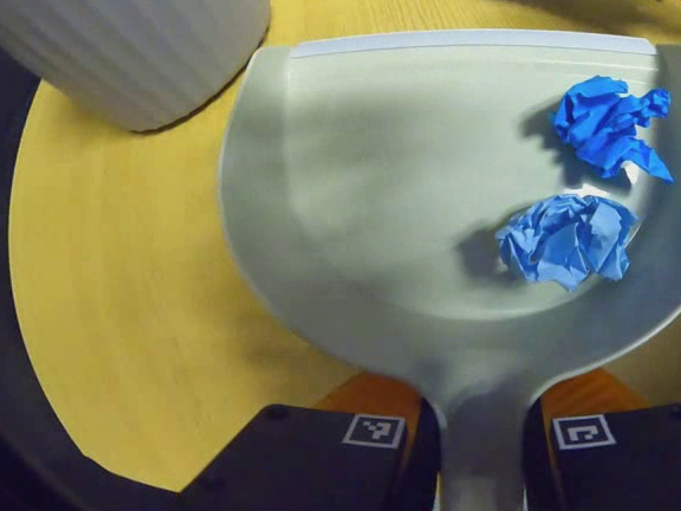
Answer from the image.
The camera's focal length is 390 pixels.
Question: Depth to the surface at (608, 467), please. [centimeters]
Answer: Around 5 cm

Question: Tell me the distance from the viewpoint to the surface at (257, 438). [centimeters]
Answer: Around 8 cm

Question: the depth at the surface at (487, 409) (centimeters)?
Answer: Around 10 cm

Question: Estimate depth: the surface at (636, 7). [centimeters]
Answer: Around 14 cm

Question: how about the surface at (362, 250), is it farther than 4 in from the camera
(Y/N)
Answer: Y

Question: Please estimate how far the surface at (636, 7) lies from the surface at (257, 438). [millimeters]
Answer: Around 327 mm

